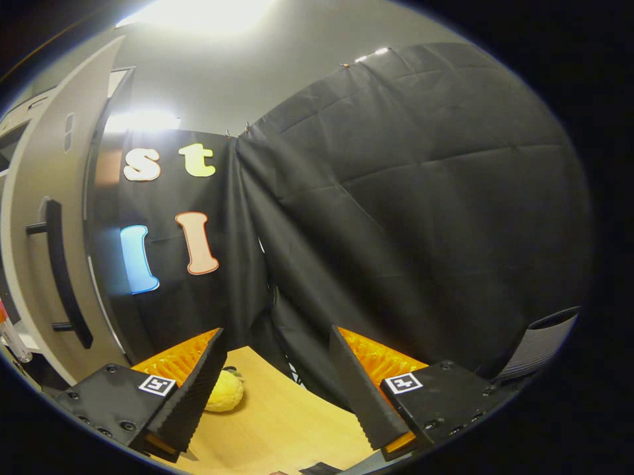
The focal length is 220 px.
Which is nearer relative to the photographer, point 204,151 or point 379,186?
point 379,186

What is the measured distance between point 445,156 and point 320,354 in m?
0.924

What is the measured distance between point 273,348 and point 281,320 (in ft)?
0.634

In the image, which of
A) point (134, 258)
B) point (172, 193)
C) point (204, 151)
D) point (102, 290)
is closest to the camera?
point (102, 290)

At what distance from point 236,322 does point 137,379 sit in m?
0.938

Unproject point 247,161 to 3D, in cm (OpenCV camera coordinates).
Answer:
(-37.9, -49.5, 108.0)

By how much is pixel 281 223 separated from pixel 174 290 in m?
0.560

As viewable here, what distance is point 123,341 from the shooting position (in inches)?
8.26

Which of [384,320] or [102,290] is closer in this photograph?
[102,290]

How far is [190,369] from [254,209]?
39.00 inches

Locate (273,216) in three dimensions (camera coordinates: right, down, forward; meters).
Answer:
(-0.200, -0.113, 0.945)

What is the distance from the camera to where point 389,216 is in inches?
24.68

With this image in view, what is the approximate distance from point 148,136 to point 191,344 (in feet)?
3.858

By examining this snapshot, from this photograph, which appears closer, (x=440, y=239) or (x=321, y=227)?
(x=440, y=239)

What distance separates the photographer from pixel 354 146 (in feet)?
2.241

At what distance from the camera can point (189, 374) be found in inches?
2.68

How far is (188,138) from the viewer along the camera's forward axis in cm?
92.5

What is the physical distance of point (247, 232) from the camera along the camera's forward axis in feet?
3.238

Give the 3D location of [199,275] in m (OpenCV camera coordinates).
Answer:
(-0.478, 0.179, 0.750)

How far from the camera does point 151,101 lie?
1.240m

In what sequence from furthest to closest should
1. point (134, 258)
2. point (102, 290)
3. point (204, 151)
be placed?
1. point (204, 151)
2. point (134, 258)
3. point (102, 290)

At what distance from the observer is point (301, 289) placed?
32.34 inches

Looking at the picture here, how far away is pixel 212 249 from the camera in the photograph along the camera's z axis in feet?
2.766
